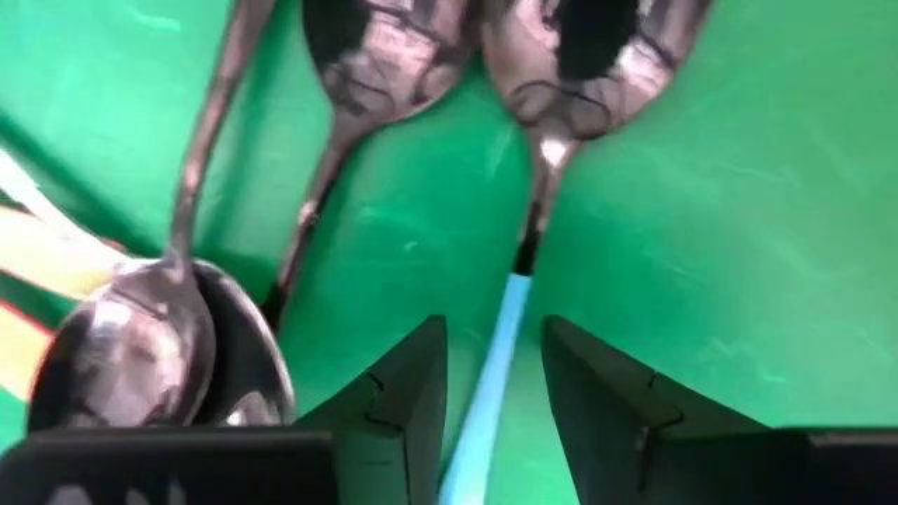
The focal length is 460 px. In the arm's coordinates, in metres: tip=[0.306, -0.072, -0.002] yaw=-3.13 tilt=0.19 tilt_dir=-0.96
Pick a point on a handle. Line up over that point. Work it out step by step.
Handle: at (459, 483)
Where the gripper would land: (495, 336)
Error right in the picture ≈ -0.008 m
Error up in the picture ≈ -0.039 m
Picture right, in the arm's axes = (cos(yaw), sin(yaw)) = (cos(-3.13), sin(-3.13)) = (-1.000, -0.012)
Picture up, in the arm's axes = (-sin(yaw), cos(yaw)) = (0.012, -1.000)
Move = error right × picture right + error up × picture up = -0.008 × (-1.000, -0.012) + (-0.039) × (0.012, -1.000) = (0.008, 0.039) m
New position = tip + move = (0.306, -0.072) + (0.008, 0.039) = (0.314, -0.033) m
Length of the move = √(0.008² + 0.039²) = 0.040 m
Lined up before moving (within 0.02 m)? 0.040 ≥ 0.02, so no
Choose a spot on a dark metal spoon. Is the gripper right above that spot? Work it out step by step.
Dark metal spoon: at (126, 369)
Where the gripper would land: (495, 336)
Error right in the picture ≈ -0.071 m
Error up in the picture ≈ 0.001 m
Picture right, in the arm's axes = (cos(yaw), sin(yaw)) = (cos(-3.13), sin(-3.13)) = (-1.000, -0.012)
Picture up, in the arm's axes = (-sin(yaw), cos(yaw)) = (0.012, -1.000)
Move = error right × picture right + error up × picture up = -0.071 × (-1.000, -0.012) + 0.001 × (0.012, -1.000) = (0.071, 0.000) m
New position = tip + move = (0.306, -0.072) + (0.071, 0.000) = (0.377, -0.072) m
Length of the move = √(0.071² + 0.000²) = 0.071 m
Lined up (within 0.02 m)? 0.071 ≥ 0.02, so no
